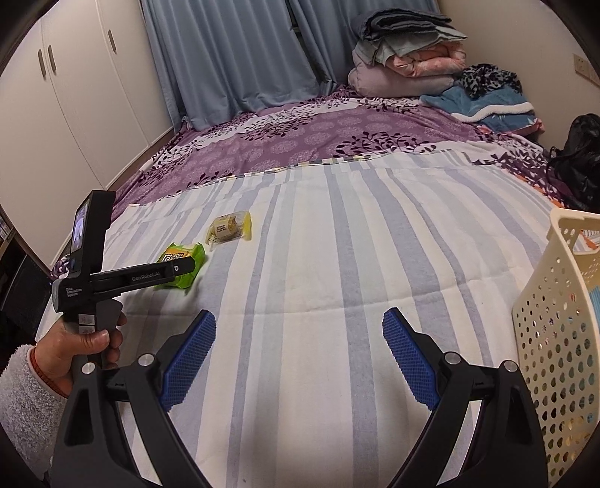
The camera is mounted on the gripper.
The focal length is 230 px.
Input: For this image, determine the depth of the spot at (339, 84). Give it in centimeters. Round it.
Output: It's 114 cm away.
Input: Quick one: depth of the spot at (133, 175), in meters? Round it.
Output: 0.89 m.
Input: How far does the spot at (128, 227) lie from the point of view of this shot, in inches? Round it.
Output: Approximately 23 in.
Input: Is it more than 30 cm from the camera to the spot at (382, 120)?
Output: yes
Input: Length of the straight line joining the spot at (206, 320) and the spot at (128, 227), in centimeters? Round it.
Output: Approximately 68 cm.
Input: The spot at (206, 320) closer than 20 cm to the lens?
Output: yes
